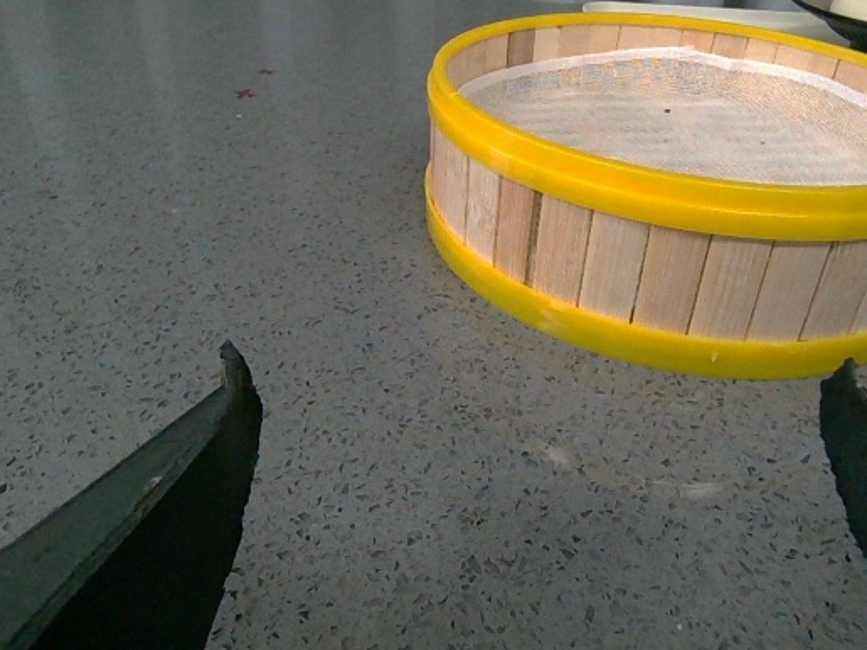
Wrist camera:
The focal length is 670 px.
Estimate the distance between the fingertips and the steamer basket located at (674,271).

11.2 cm

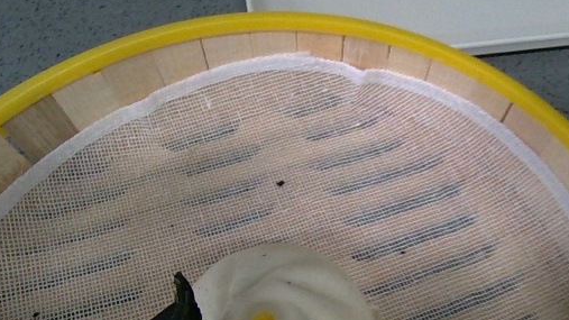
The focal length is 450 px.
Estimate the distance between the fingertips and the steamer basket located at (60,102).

12.4 cm

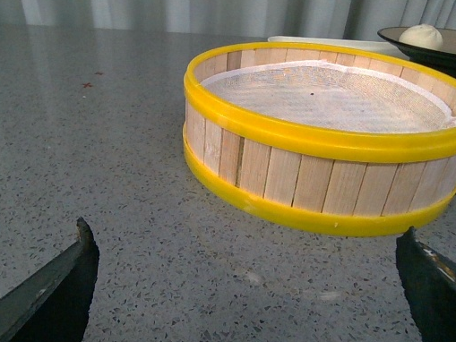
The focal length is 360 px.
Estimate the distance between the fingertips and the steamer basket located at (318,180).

11.2 cm

